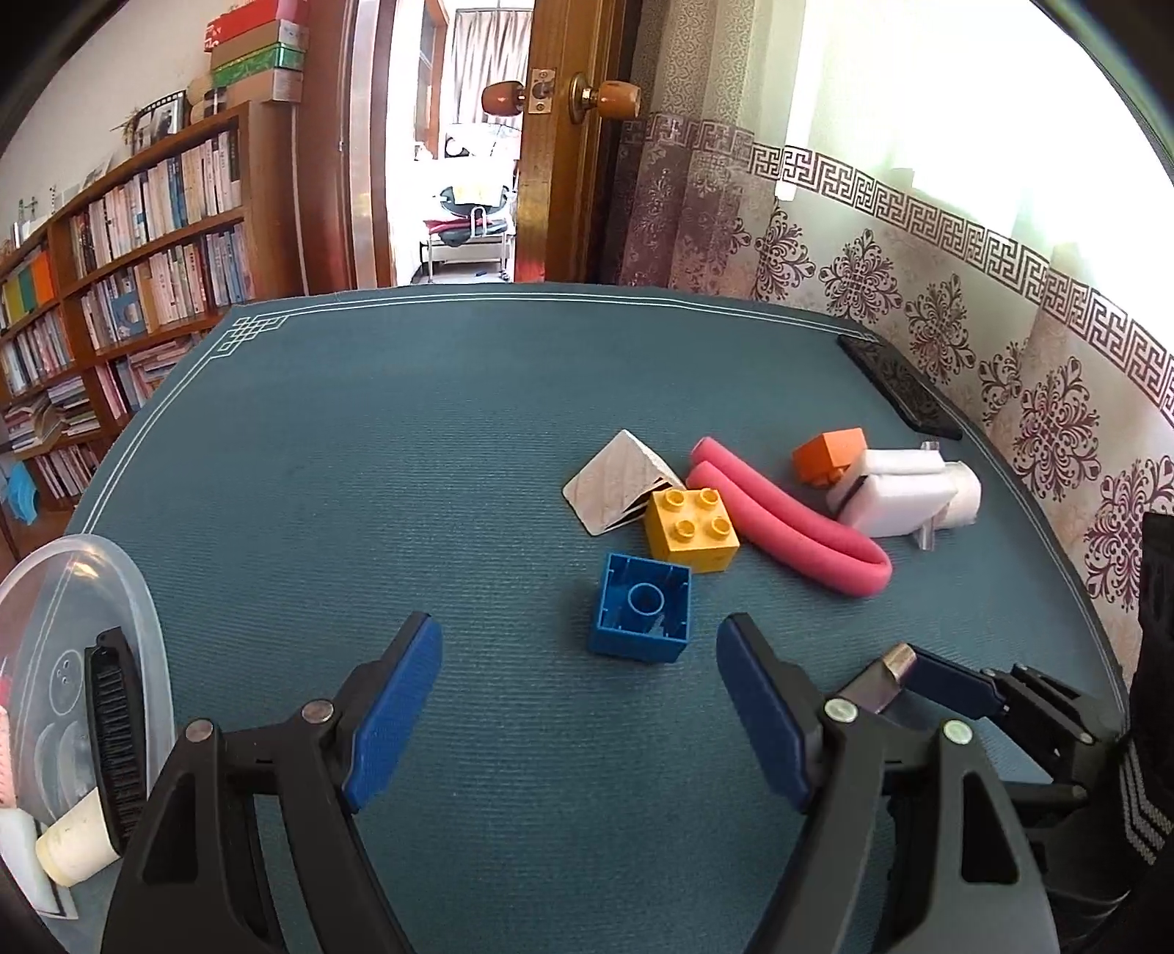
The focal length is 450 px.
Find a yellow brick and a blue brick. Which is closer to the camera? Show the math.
Yellow brick: pixel (690, 531), depth ≈ 17.5 cm
Blue brick: pixel (642, 614), depth ≈ 14.8 cm
Comparison: 14.8 < 17.5
Closer to the camera: blue brick
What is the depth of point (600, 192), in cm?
62.4
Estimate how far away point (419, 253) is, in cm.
265.0
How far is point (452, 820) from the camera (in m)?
0.110
